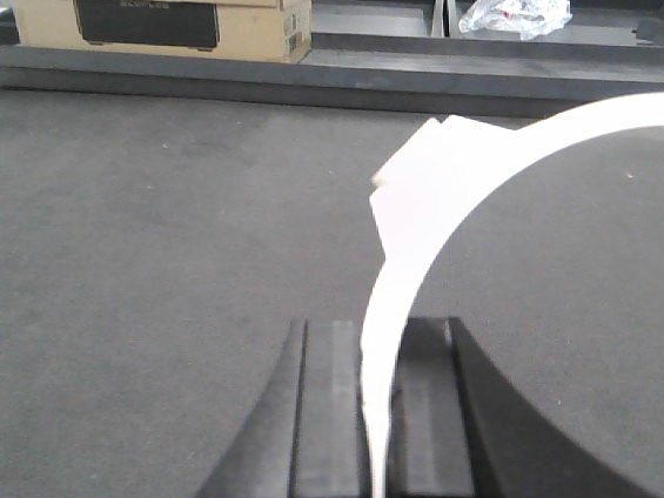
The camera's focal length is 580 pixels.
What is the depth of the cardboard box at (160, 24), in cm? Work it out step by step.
Real size ≈ 8.7 cm
Edges: (160, 55), (161, 2)
Apparent size = sqrt((161 - 160)^2 + (55 - 2)^2) = 53 px
Depth = focal length * real size / apparent size = 580 * 8.7 / 53 = 95.2 cm
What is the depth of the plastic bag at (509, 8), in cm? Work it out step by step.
Real size ≈ 28.3 cm
Edges: (473, 4), (571, 15)
Apparent size = sqrt((571 - 473)^2 + (15 - 4)^2) = 99 px
Depth = focal length * real size / apparent size = 580 * 28.3 / 99 = 165.8 cm
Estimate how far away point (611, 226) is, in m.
0.749
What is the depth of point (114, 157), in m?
0.861
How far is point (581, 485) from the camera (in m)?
0.067
